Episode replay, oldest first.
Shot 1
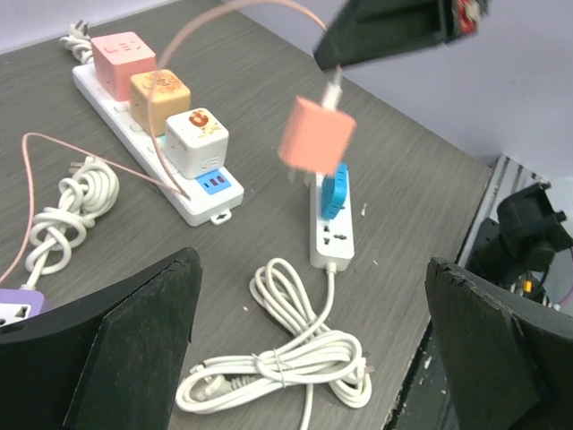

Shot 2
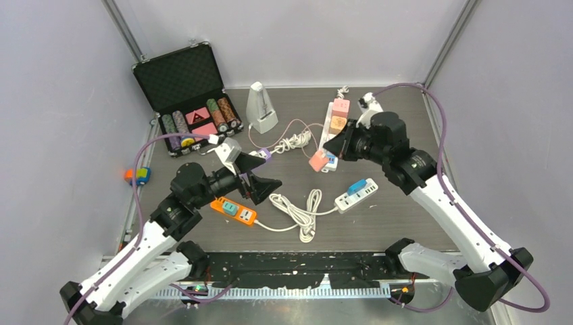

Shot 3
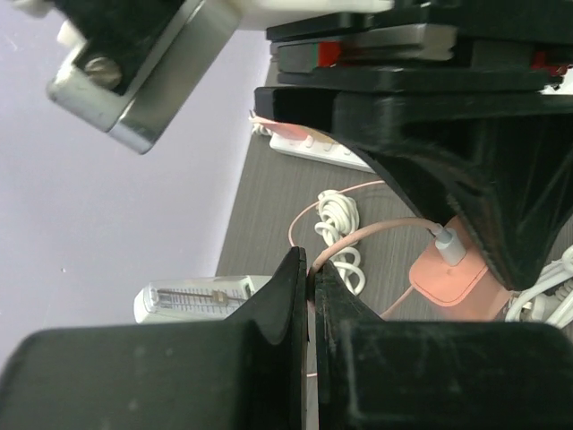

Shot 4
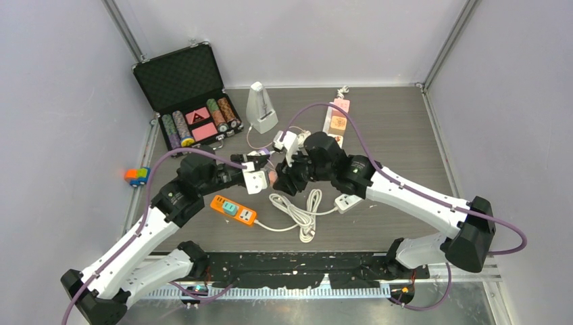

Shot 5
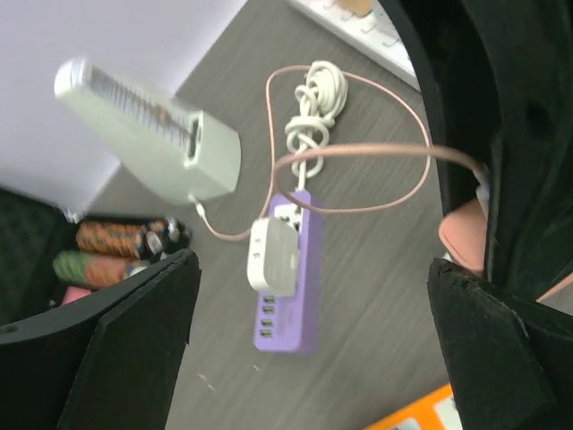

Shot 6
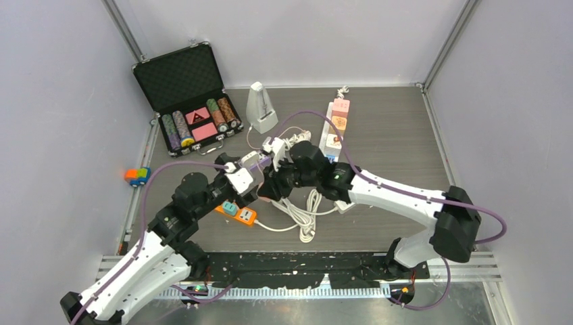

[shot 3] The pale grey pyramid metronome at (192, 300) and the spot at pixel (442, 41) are 0.443 metres apart.
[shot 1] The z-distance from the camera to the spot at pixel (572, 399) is 0.060 metres.
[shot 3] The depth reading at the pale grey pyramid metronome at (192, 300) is 0.473 metres.
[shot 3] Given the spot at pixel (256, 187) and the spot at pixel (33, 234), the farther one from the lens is the spot at pixel (256, 187).
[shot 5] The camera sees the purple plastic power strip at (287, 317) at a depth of 0.354 metres.
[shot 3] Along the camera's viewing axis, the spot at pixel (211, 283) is 0.505 metres out.
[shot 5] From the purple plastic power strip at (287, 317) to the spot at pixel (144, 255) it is 0.227 metres.
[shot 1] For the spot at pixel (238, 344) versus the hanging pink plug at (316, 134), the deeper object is the spot at pixel (238, 344).
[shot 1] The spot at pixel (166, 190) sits 0.490 metres from the camera.
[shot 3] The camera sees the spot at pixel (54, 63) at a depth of 0.597 metres.
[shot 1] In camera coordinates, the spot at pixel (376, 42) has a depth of 0.238 metres.
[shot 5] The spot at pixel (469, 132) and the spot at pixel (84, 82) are 0.366 metres apart.
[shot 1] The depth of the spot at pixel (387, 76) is 0.778 metres.
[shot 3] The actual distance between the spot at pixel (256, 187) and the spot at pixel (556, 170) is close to 0.611 metres.
